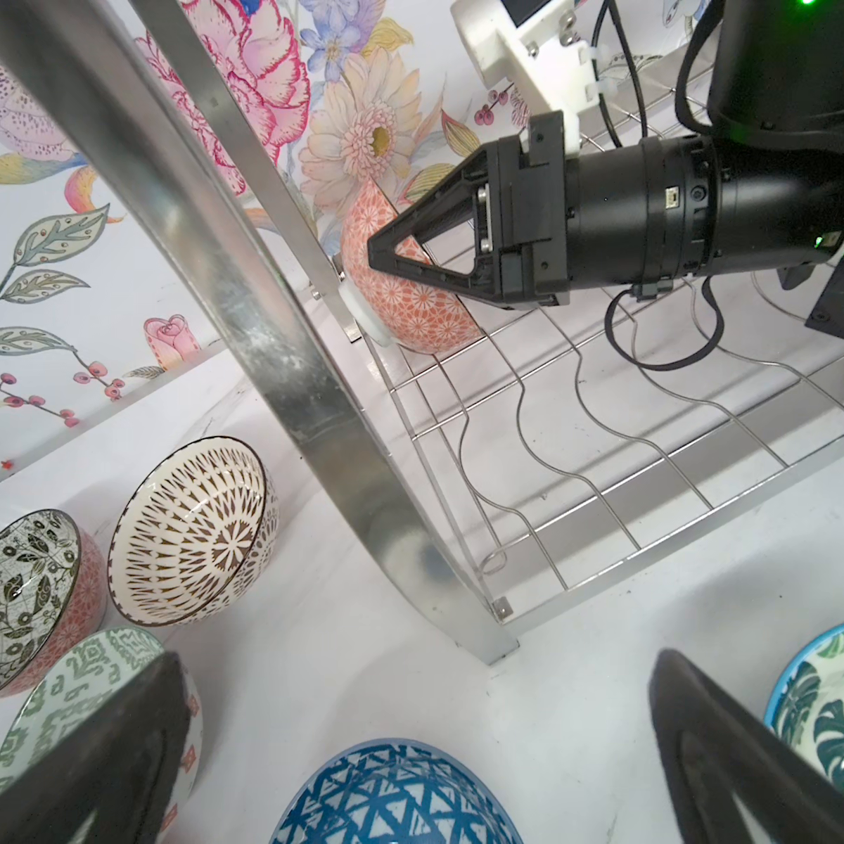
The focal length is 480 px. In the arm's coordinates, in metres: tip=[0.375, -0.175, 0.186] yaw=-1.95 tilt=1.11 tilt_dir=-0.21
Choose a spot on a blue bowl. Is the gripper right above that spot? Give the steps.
Blue bowl: pixel (395, 789)
Where the gripper would land: (532, 733)
Offset right in the picture ≈ -0.057 m
Offset up in the picture ≈ -0.019 m
Picture right, in the arm's axes = (cos(yaw), sin(yaw)) = (cos(-1.95), sin(-1.95)) = (-0.370, -0.929)
Picture up, in the arm's axes = (-sin(yaw), cos(yaw)) = (0.929, -0.370)
Move = offset right × picture right + offset up × picture up = -0.057 × (-0.370, -0.929) + (-0.019) × (0.929, -0.370) = (0.003, 0.060) m
New position = tip + move = (0.375, -0.175) + (0.003, 0.060) = (0.378, -0.115) m
Distance to move = √(0.003² + 0.060²) = 0.060 m
Lined up (within 0.02 m)? 0.060 ≥ 0.02, so no
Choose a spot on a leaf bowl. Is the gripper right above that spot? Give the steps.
Leaf bowl: pixel (25, 602)
Where the gripper would land: (532, 733)
Offset right in the picture ≈ -0.365 m
Offset up in the picture ≈ 0.085 m
Picture right, in the arm's axes = (cos(yaw), sin(yaw)) = (cos(-1.95), sin(-1.95)) = (-0.370, -0.929)
Picture up, in the arm's axes = (-sin(yaw), cos(yaw)) = (0.929, -0.370)
Move = offset right × picture right + offset up × picture up = -0.365 × (-0.370, -0.929) + 0.085 × (0.929, -0.370) = (0.214, 0.308) m
New position = tip + move = (0.375, -0.175) + (0.214, 0.308) = (0.589, 0.133) m
Distance to move = √(0.214² + 0.308²) = 0.375 m
Lined up (within 0.02 m)? 0.375 ≥ 0.02, so no
